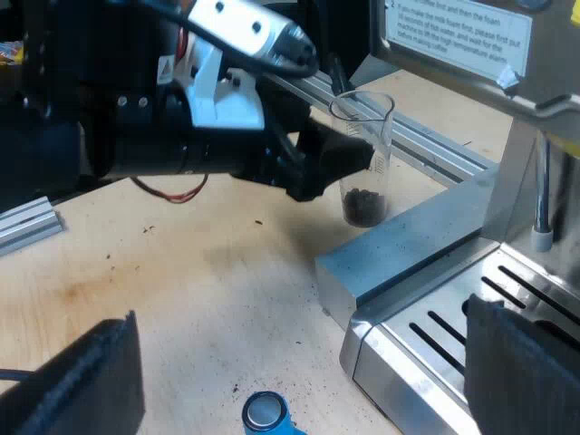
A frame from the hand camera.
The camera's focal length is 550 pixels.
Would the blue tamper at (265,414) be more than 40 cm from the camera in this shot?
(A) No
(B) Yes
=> (A)
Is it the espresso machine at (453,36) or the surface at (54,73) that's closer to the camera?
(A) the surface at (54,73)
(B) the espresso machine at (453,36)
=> (B)
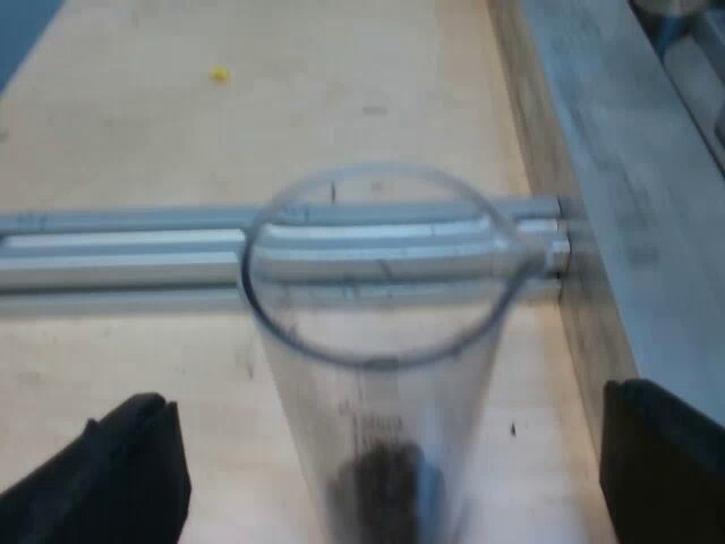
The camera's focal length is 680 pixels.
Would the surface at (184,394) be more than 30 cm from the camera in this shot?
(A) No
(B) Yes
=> (A)
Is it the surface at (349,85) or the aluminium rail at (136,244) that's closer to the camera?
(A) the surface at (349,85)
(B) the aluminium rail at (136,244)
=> (B)
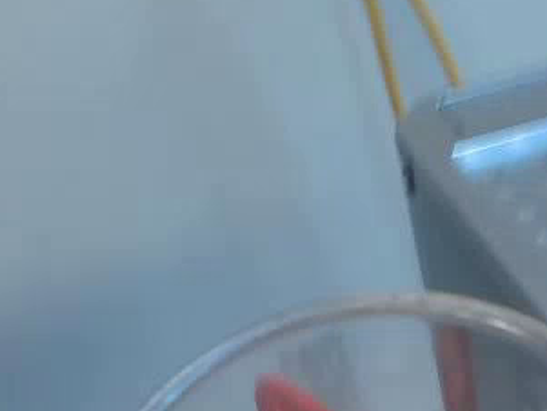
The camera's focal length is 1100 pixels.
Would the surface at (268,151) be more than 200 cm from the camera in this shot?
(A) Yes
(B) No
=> (B)
